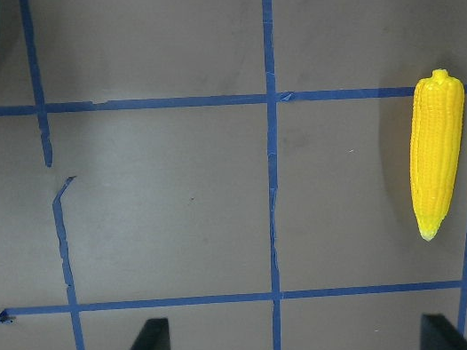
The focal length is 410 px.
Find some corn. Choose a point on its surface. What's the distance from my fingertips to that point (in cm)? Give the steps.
Where the fingertips would meet: pixel (292, 325), depth ≈ 16.0 cm
Corn: pixel (439, 95), depth ≈ 40.9 cm
Forward = object depth - fingertip depth = 40.9 - 16.0 = 24.9 cm
Right of the fingertips ≈ 16.4 cm
Down from the fingertips ≈ -13.9 cm
Straight-line distance = √(forward² + right² + down²) = √(24.9² + 16.4² + (-13.9)²) = 32.9 cm
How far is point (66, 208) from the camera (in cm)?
46.6
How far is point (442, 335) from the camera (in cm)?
12.8
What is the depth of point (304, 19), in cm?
42.8
